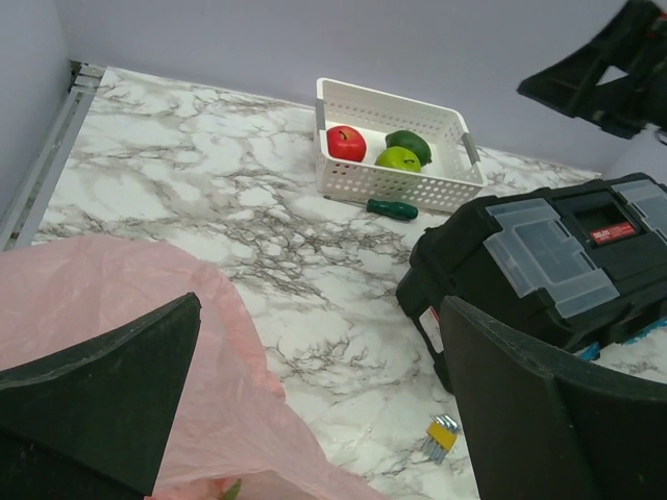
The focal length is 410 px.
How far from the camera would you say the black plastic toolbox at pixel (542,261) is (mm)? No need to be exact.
I'd say 424 millimeters.
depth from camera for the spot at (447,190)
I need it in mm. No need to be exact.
Depth: 685 millimeters.
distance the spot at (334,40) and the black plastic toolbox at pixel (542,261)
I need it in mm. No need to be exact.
Just about 524 millimeters.
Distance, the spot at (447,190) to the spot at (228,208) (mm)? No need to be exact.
Best guess: 358 millimeters.
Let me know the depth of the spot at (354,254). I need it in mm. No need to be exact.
Maybe 625 millimeters.
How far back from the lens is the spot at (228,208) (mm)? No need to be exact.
The depth is 602 millimeters.
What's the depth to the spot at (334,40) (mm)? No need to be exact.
About 707 millimeters.
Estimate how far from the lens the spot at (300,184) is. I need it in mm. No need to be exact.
Roughly 673 millimeters from the viewpoint.
